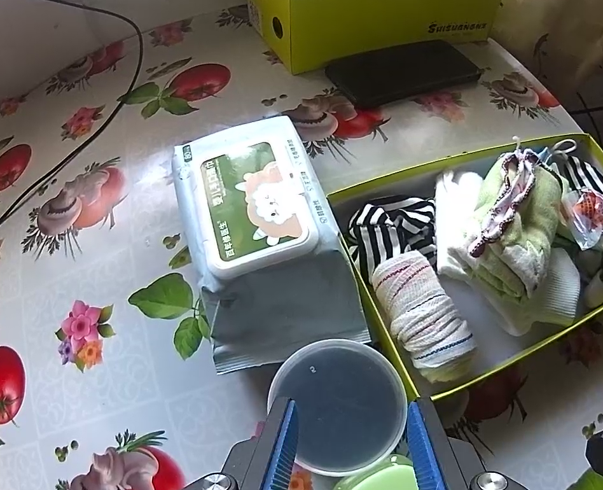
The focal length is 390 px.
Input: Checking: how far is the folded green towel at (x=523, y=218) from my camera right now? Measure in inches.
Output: 8in
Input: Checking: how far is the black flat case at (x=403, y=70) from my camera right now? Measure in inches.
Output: 15in
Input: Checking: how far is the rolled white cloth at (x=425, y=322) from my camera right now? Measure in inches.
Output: 8in
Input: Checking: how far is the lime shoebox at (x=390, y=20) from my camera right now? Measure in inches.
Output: 14in
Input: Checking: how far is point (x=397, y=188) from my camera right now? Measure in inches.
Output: 11in
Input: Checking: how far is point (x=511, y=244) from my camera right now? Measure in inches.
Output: 7in
